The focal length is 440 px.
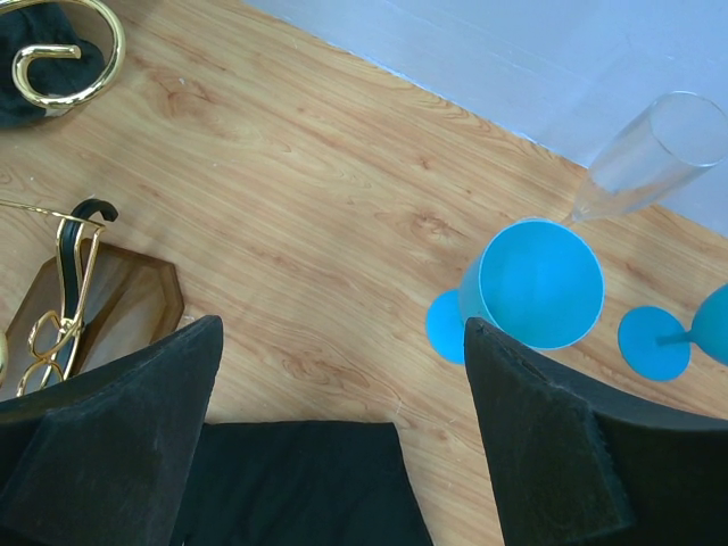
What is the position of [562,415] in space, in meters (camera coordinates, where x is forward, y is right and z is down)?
(0.078, 0.036, 0.026)

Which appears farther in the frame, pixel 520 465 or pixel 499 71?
pixel 499 71

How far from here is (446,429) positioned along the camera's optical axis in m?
0.404

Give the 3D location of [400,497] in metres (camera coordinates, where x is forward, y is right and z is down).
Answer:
(0.344, 0.031, 0.178)

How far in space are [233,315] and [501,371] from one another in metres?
0.346

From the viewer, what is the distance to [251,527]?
32.6cm

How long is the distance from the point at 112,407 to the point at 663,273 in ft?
1.751

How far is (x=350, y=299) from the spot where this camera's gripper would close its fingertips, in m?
0.284

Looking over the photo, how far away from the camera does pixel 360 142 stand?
0.485m

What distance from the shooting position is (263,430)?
0.357 metres

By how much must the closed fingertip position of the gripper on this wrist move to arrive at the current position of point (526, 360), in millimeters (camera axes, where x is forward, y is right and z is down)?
(-46, 45, 1)

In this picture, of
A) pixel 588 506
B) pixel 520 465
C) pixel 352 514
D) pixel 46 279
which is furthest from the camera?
pixel 46 279

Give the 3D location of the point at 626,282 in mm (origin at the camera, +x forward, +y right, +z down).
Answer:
(460, 279, 13)

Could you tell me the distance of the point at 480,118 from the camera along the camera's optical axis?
0.505 metres

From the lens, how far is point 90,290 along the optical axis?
1.325 ft

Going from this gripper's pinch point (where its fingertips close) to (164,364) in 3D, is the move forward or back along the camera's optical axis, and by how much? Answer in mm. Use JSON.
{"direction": "back", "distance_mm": 44}

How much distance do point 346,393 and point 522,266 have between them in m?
0.192

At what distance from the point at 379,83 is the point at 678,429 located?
513mm

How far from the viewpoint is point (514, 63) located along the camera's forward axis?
0.424 meters

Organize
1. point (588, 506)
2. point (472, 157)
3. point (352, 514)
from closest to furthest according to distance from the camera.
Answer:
point (588, 506) → point (352, 514) → point (472, 157)

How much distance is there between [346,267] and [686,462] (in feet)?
1.300

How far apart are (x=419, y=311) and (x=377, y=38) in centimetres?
29.9

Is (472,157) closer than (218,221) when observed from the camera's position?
No

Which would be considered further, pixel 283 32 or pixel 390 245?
pixel 283 32

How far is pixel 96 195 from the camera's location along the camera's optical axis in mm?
445

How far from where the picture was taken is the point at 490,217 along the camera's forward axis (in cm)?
47.0

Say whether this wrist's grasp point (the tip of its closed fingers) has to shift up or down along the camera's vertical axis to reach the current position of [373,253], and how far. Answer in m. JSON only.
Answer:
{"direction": "up", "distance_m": 0.037}
